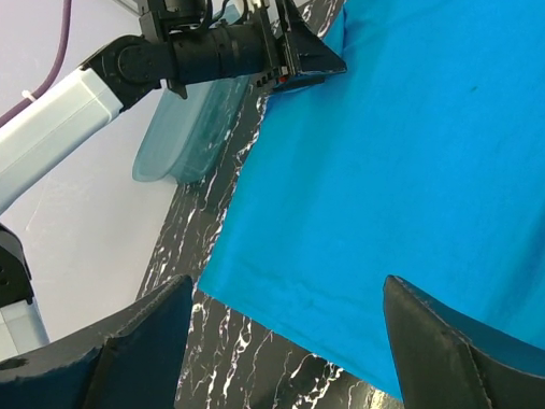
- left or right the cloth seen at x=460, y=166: right
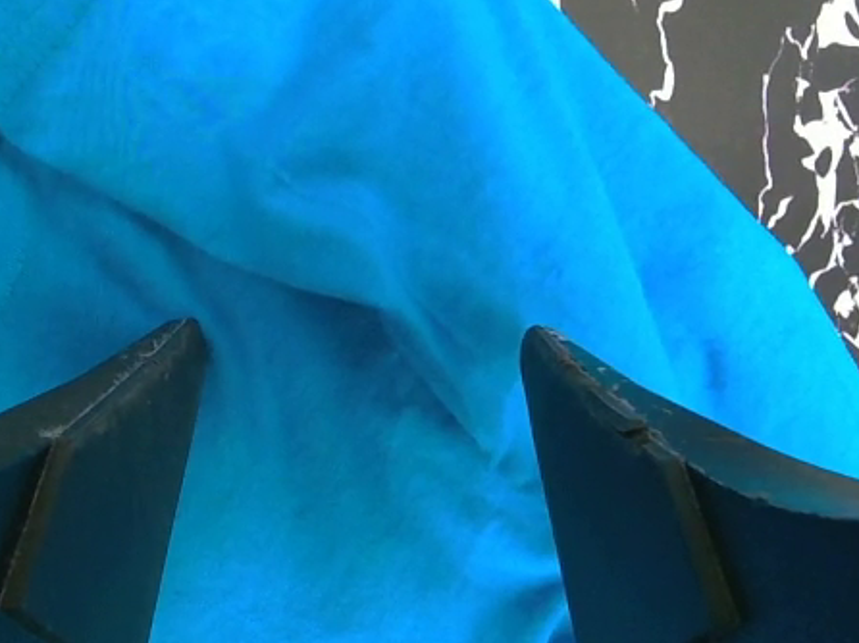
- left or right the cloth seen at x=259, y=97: left
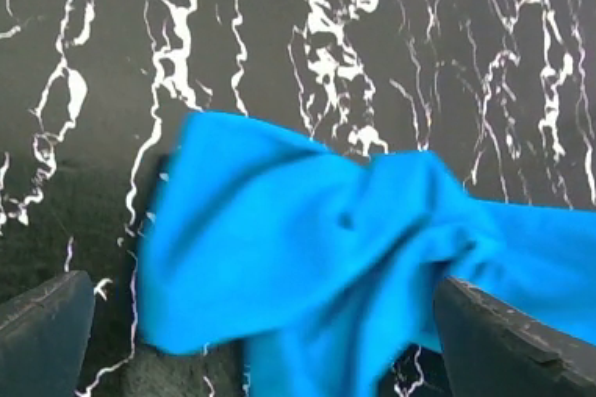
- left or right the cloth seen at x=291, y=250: right
